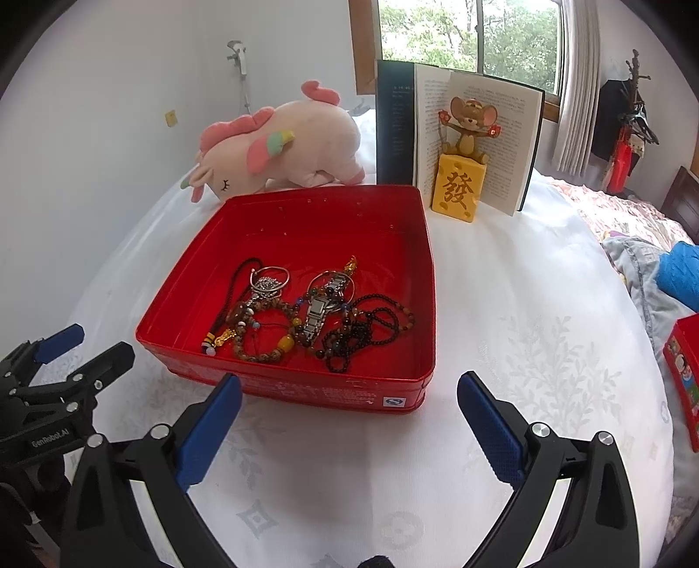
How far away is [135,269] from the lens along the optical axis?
36.6 cm

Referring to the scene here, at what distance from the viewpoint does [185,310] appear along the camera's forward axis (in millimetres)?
256

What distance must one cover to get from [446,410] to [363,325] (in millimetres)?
102

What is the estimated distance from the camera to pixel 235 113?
4.409ft

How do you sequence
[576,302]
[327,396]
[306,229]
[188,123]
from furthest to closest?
1. [188,123]
2. [306,229]
3. [576,302]
4. [327,396]

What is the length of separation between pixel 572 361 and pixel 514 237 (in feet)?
0.635

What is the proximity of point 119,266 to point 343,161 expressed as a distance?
0.477m

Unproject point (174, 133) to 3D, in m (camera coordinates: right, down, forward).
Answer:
(-0.982, -0.928, 1.056)

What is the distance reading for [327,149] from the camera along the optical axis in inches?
14.82

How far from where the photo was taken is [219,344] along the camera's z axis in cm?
24.6

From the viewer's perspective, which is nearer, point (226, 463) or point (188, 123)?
point (226, 463)

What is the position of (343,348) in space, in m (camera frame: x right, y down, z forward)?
(-0.004, 0.044, 0.228)

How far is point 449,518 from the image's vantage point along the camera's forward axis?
0.431 feet

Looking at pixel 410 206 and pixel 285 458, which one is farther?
pixel 410 206

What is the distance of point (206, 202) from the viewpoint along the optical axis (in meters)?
0.473

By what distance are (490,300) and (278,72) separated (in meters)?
1.778

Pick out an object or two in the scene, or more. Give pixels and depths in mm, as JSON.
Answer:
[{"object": "red tin", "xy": [430, 306], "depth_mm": 180}, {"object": "white bed", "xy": [524, 306], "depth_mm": 240}]

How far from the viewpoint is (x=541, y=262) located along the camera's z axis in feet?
0.913
